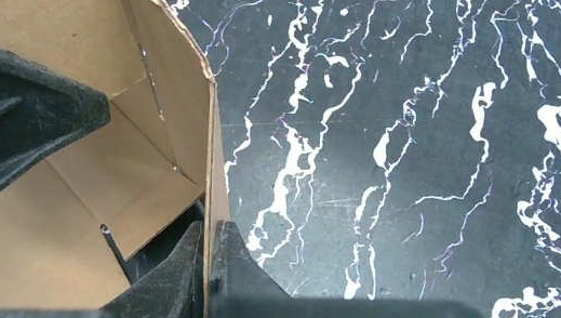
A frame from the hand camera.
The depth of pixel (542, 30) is thirty-nine centimetres.
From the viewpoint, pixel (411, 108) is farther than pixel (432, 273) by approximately five centimetres.
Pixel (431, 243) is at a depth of thirty centimetres.
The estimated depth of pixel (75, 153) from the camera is thirty centimetres.
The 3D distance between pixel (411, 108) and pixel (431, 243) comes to ten centimetres.
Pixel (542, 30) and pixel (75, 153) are thirty-six centimetres apart.
